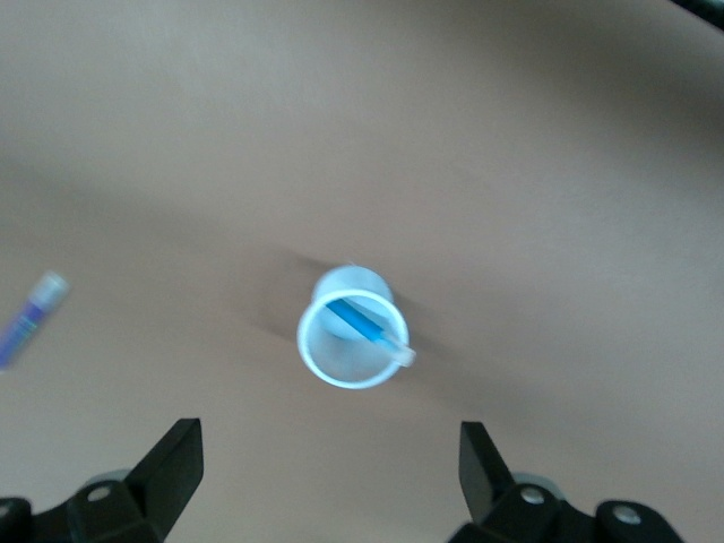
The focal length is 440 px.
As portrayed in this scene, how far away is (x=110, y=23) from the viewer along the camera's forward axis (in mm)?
391

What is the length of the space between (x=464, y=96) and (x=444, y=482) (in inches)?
16.79

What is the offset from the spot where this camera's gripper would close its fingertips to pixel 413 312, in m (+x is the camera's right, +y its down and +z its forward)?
(0.062, -0.018, 0.298)

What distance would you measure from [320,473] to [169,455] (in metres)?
0.43

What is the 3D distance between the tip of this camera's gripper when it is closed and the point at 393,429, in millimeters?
355

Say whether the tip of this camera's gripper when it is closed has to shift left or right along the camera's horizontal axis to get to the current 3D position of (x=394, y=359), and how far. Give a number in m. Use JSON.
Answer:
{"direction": "right", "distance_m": 0.036}

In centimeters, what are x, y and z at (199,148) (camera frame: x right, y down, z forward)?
(-15.9, -12.0, 41.8)

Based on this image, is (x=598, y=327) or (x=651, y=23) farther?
(x=598, y=327)

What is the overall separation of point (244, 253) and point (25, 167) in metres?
0.22

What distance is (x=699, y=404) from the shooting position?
19.40 inches

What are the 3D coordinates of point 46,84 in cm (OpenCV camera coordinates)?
(-29.5, -17.5, 40.2)

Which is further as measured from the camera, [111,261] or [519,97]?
[111,261]

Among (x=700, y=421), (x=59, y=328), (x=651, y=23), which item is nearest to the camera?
(x=651, y=23)

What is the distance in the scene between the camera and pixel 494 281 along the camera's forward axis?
0.46 m

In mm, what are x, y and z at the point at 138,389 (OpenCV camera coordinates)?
(-250, 129, 480)

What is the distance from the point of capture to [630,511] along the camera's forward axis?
0.10 meters

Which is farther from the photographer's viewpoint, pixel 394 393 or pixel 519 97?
pixel 394 393

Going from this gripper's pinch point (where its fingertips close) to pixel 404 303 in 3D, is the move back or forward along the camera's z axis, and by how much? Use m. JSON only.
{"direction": "forward", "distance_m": 0.296}

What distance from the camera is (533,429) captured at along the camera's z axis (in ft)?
1.63

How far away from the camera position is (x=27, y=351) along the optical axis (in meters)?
0.47

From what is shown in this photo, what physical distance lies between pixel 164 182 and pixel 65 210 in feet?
0.35

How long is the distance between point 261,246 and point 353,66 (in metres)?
0.19

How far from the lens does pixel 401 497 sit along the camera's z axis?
0.52 m

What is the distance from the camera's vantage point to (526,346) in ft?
1.55

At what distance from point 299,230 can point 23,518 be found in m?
0.35

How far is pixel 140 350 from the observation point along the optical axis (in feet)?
1.54

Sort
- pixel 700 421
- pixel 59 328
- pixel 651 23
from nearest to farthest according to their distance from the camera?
pixel 651 23
pixel 59 328
pixel 700 421
